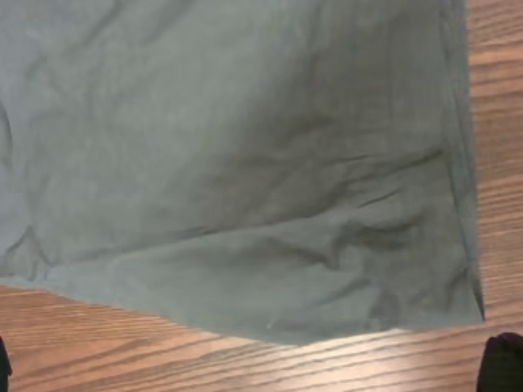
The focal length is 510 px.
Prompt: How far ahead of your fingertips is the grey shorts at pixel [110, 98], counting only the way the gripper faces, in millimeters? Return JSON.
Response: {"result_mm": 246}

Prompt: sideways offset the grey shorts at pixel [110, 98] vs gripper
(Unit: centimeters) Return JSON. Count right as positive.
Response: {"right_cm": -8.7}

